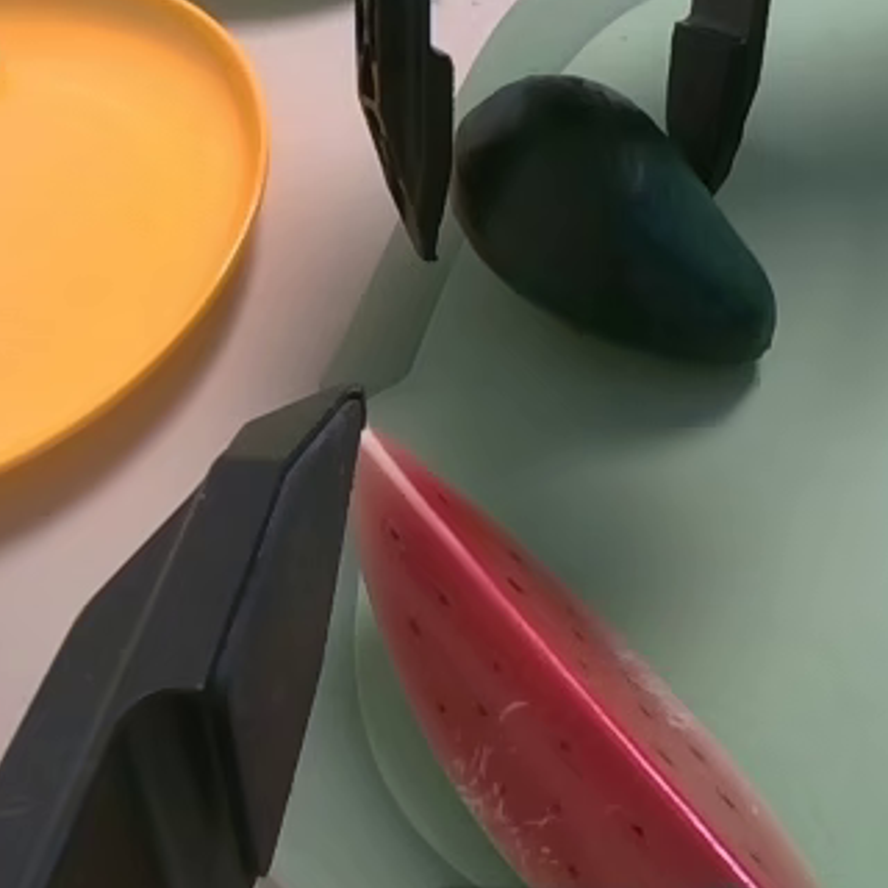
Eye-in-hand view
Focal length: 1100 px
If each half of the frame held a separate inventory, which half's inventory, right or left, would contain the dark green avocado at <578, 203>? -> right
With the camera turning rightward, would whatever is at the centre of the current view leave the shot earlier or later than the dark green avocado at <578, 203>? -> earlier
